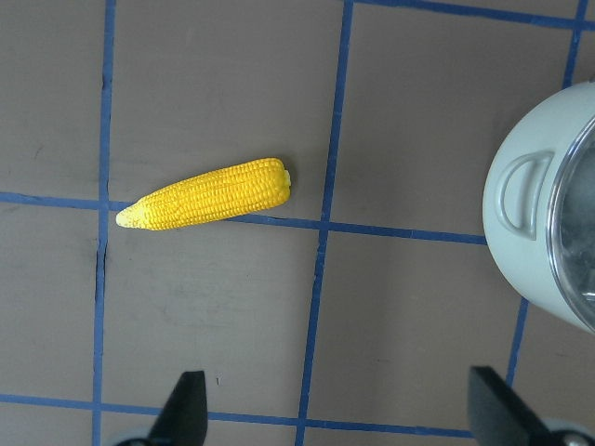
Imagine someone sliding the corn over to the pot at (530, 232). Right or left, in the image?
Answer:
right
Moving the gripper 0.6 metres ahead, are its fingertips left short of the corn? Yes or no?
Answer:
no
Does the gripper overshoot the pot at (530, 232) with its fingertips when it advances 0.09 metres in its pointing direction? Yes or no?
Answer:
no
